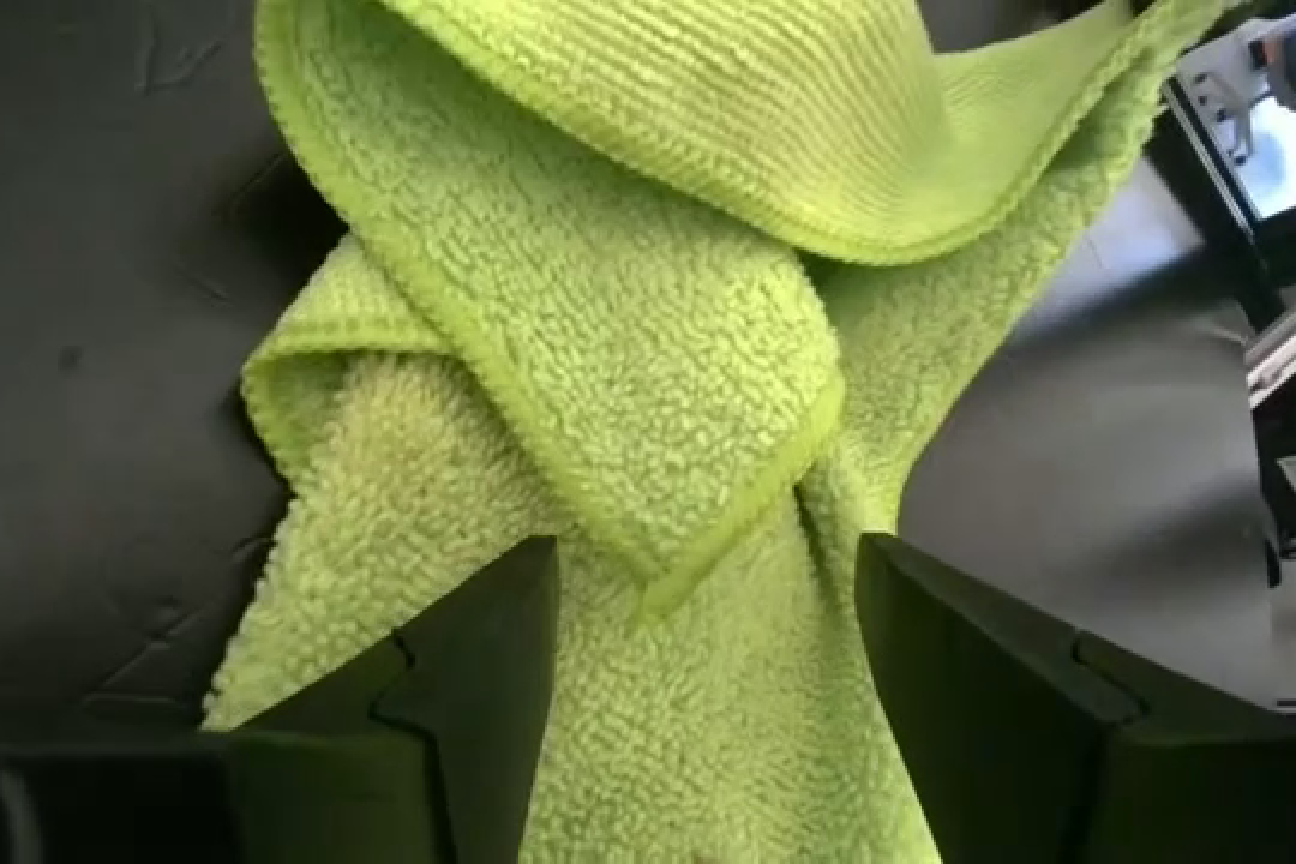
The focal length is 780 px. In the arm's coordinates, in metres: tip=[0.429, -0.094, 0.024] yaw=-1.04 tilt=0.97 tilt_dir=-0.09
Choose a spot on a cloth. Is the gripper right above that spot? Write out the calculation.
Cloth: pixel (658, 483)
Where the gripper would land: (694, 580)
Error right in the picture ≈ -0.010 m
Error up in the picture ≈ 0.012 m
Picture right, in the arm's axes = (cos(yaw), sin(yaw)) = (cos(-1.04), sin(-1.04)) = (0.506, -0.862)
Picture up, in the arm's axes = (-sin(yaw), cos(yaw)) = (0.862, 0.506)
Move = error right × picture right + error up × picture up = -0.010 × (0.506, -0.862) + 0.012 × (0.862, 0.506) = (0.005, 0.015) m
Target = tip + move = (0.429, -0.094) + (0.005, 0.015) = (0.434, -0.079) m
Distance to move = √(0.005² + 0.015²) = 0.016 m
Lined up (within 0.02 m)? 0.016 < 0.02, so yes
